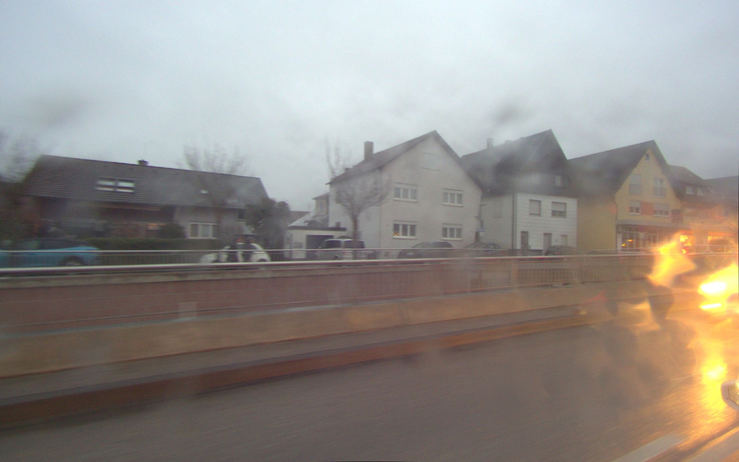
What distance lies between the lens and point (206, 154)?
1433cm

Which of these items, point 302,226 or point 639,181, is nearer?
point 302,226

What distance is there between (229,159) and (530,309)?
11.5m

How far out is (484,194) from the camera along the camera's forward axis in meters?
40.4

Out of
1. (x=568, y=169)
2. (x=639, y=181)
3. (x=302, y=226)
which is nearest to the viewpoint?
(x=302, y=226)

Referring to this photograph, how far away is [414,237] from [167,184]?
21135 mm

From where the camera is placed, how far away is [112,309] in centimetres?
1112

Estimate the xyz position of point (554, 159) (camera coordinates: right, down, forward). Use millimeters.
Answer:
(18577, -7220, 38605)

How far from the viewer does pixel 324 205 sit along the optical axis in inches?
1535

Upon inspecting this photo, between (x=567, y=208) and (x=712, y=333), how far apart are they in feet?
117

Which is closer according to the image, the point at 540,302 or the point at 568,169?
the point at 540,302

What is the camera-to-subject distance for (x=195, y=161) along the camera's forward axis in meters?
14.0

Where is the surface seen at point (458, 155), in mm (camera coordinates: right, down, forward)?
(7128, -6234, 31511)

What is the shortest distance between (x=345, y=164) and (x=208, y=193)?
18.3 feet

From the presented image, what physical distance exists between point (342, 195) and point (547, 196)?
91.6 ft

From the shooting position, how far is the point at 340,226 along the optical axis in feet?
103

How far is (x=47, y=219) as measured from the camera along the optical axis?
1004 inches

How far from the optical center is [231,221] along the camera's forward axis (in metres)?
32.8

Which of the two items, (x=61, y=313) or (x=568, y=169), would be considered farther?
(x=568, y=169)

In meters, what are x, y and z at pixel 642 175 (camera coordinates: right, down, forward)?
(30.33, -6.25, 42.61)

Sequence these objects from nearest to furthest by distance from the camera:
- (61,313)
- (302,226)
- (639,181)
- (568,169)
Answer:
(61,313)
(302,226)
(568,169)
(639,181)

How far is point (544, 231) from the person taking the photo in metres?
38.6

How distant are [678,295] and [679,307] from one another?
1062 mm
